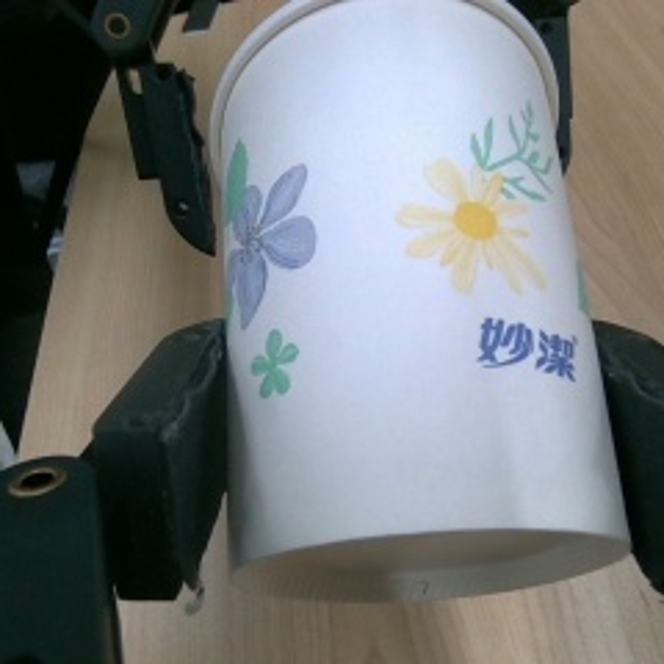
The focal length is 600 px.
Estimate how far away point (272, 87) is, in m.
0.09
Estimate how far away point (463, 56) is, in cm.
8.7
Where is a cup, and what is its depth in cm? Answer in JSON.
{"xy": [405, 278], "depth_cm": 7.5}
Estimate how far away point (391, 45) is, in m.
0.09
